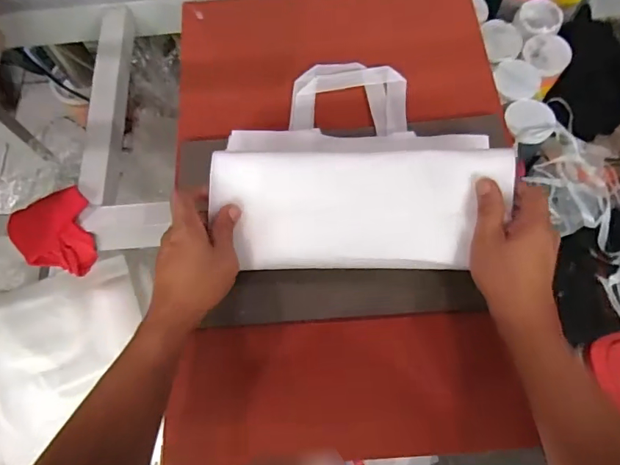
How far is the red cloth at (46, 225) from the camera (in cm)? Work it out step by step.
Edges: (7, 234), (93, 235)
True span ≈ 13.0 cm
Span in pixels = √((93 - 7)² + (235 - 234)²) = 86 px
Focal length ≈ 460 px
Distance = focal length · true span / span in pixels = 460 · 13.0 / 86 = 69.5 cm
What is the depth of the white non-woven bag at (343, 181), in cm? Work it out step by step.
Edges: (210, 166), (515, 166)
True span ≈ 33.4 cm
Span in pixels = 515 - 210 = 305 px
Distance = focal length · true span / span in pixels = 460 · 33.4 / 305 = 50.4 cm
